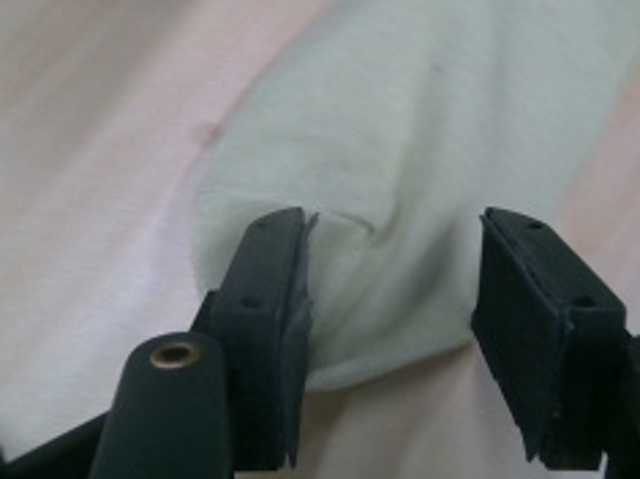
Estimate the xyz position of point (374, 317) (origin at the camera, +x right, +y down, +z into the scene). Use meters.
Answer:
(0.009, 0.012, 0.095)

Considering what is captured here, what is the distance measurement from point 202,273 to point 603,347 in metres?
0.066

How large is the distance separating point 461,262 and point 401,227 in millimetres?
12

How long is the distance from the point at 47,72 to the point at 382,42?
0.073 m

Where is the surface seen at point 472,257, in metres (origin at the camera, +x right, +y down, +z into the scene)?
(0.027, 0.003, 0.102)

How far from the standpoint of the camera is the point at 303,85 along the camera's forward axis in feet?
0.375

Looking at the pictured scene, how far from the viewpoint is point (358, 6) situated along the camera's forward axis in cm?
13.8

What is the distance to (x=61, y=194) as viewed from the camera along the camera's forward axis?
0.386ft

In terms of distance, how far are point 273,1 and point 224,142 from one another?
0.048 m

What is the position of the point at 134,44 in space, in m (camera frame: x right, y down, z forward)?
(-0.042, -0.044, 0.133)

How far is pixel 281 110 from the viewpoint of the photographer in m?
0.111

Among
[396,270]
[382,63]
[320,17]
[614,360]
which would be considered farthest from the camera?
[320,17]

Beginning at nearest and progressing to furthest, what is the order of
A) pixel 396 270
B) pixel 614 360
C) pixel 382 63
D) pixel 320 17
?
pixel 614 360, pixel 396 270, pixel 382 63, pixel 320 17

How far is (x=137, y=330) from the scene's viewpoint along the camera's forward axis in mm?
109

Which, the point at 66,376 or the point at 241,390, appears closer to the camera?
the point at 241,390

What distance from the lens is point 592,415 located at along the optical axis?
7.2 cm

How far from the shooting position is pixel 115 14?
13.6cm

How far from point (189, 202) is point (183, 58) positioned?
1.48 inches

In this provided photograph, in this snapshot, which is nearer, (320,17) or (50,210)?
(50,210)

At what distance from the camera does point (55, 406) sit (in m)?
0.103

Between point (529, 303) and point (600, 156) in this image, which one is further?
point (600, 156)

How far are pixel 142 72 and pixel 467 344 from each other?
90 mm

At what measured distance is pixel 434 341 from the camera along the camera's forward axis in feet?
0.317
